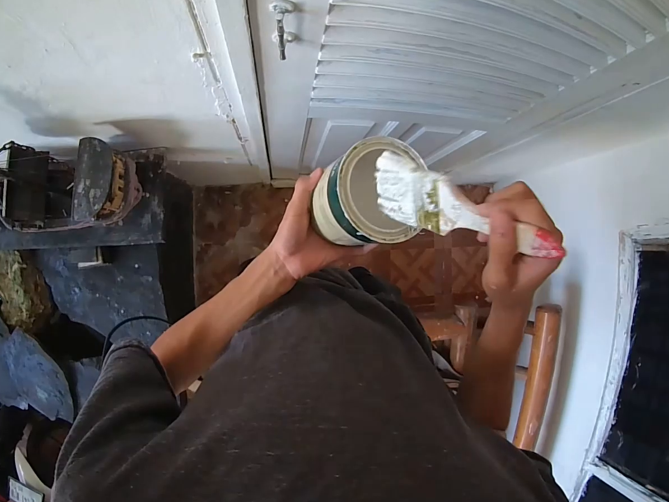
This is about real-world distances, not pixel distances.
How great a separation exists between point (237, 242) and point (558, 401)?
148.3cm

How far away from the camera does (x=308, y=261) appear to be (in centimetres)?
42.5

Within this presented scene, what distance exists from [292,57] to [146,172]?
55.0 centimetres

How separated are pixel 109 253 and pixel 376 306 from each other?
815 mm

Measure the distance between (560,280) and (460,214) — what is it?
115.6 centimetres

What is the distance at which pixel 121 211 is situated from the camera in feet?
2.085

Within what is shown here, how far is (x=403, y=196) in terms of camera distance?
1.045 feet

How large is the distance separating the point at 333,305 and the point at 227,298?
132 mm

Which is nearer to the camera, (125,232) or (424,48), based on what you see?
(424,48)

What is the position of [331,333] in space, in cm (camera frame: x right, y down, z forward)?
(-0.2, 8.4, 34.4)

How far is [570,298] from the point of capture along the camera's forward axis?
1081mm

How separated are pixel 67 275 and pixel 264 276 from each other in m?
0.858

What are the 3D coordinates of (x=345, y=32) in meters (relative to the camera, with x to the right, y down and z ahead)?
(0.017, -0.275, 0.374)

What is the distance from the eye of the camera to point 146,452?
17.6cm

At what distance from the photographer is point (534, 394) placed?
3.057ft

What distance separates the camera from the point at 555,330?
924mm

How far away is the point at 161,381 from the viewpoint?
0.997 feet

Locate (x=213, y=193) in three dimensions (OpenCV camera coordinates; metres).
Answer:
(-0.510, -0.241, 1.381)

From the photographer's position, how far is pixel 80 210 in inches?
21.07
